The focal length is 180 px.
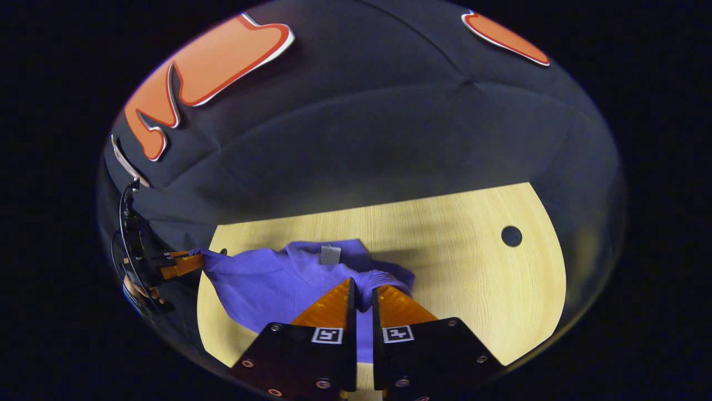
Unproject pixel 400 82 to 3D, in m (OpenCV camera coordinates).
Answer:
(0.041, -0.134, 0.130)

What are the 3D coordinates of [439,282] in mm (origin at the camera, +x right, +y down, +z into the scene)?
(151, 162, 278)

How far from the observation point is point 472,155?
0.766 feet

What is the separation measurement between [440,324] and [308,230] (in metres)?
0.422

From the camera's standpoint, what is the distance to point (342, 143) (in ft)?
0.713

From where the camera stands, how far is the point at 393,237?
0.372 meters

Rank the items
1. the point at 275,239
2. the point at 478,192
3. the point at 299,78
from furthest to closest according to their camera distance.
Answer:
the point at 275,239, the point at 478,192, the point at 299,78

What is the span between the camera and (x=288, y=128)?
0.183m

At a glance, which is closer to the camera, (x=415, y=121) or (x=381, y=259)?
(x=415, y=121)

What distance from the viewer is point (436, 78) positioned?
120 millimetres

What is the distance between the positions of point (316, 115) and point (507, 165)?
351 millimetres

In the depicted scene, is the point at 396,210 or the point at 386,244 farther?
the point at 396,210

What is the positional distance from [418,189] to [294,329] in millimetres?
341

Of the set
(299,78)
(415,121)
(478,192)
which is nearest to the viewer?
(299,78)

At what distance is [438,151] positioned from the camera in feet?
0.755

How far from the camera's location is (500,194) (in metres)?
0.346

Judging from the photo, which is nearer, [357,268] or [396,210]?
[357,268]

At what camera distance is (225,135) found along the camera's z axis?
17.1 cm

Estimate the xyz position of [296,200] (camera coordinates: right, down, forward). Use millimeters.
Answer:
(-133, -13, 375)

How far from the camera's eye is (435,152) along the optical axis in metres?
0.234

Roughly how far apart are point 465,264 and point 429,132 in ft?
0.903

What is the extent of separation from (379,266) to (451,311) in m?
0.176

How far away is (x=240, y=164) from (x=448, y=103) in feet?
1.003
